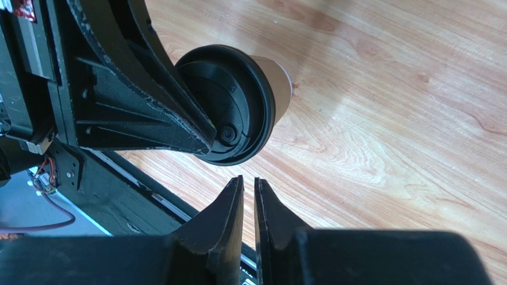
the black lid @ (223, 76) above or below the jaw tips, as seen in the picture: above
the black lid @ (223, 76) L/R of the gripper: left
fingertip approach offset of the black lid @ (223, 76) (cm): 7.2
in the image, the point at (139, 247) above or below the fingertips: below
